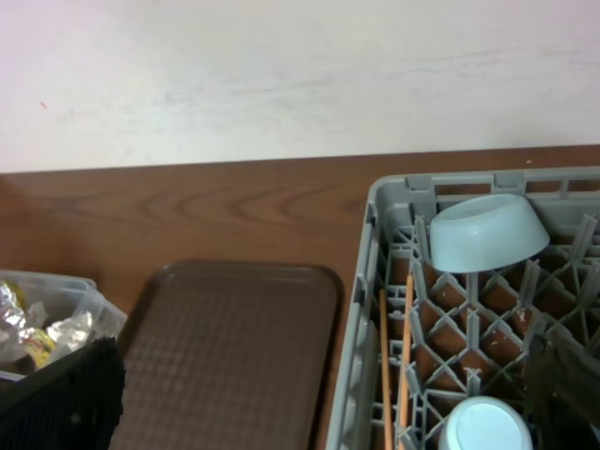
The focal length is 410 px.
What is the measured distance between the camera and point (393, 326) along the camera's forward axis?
1.503 ft

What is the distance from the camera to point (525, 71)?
47.1 centimetres

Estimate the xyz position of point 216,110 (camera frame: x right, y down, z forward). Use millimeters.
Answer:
(-133, -184, 656)

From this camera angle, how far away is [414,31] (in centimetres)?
47.0

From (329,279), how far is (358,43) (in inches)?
11.78

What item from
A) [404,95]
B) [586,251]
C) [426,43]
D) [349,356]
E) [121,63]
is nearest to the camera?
[349,356]

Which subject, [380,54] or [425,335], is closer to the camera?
[425,335]

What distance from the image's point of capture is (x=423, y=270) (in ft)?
1.503

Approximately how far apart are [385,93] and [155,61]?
34.4cm

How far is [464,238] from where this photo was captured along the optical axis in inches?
14.99

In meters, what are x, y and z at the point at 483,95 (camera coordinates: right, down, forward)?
(0.235, -0.166, 0.509)

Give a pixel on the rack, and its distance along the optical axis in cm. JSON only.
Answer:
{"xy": [595, 188], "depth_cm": 42.0}

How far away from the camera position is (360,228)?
22.31 inches

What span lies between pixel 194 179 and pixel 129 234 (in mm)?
149

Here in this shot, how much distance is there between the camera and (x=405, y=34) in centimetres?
47.5

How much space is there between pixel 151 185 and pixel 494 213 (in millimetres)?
623

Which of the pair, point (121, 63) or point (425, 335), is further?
point (121, 63)

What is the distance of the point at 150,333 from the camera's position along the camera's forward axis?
0.572m
